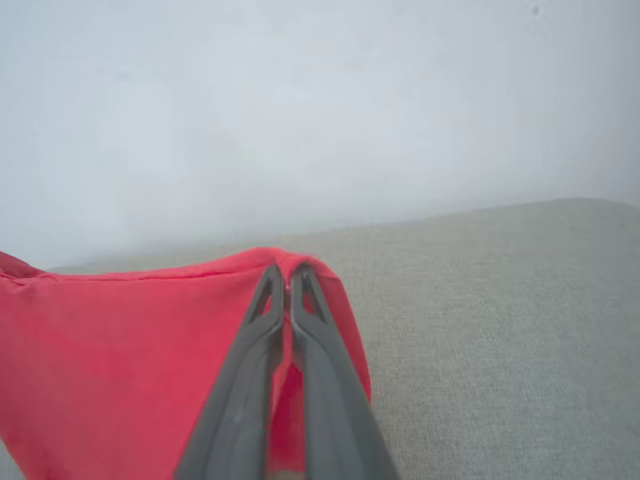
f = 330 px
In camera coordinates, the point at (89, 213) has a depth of 64.4 cm.
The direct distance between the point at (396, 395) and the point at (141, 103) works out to 56.0 cm.
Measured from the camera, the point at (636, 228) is 37.3 cm away.
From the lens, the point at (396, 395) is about 25.1 cm away.
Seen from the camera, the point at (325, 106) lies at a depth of 51.1 cm.
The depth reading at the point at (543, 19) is 43.6 cm.
